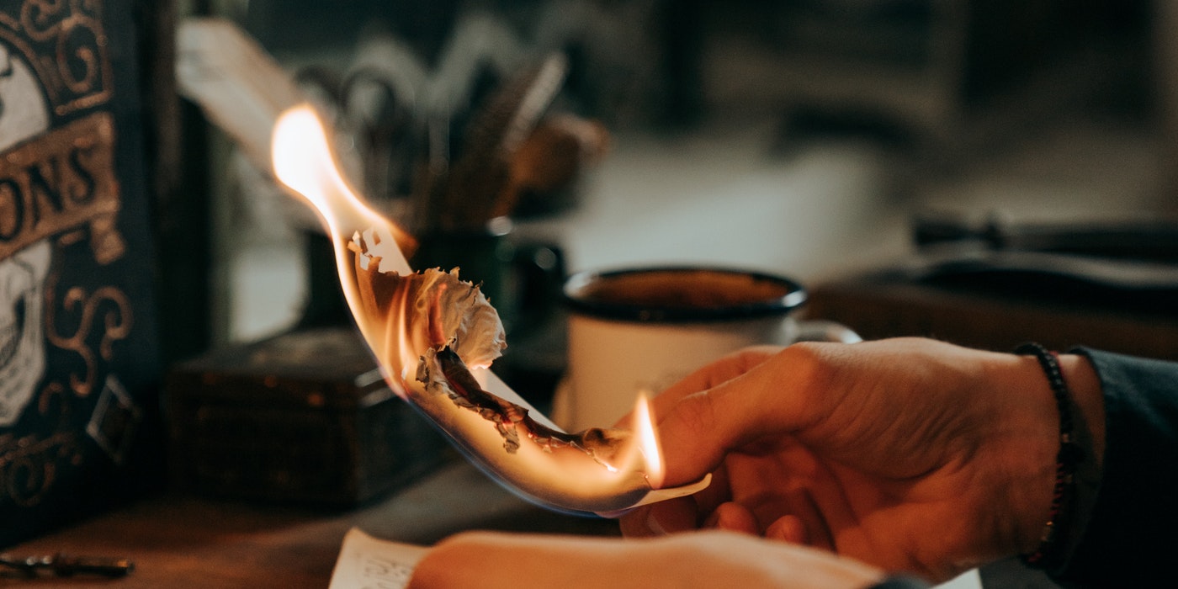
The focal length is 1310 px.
Tip to tip, the beaded bracelet at pixel <1062, 458> measures about 7 cm.
The range from the camera to the beaded bracelet at pixel <1062, 458> is 43 cm.
The maximum extent of the mug rim at pixel <680, 312> is roughly 9 cm.
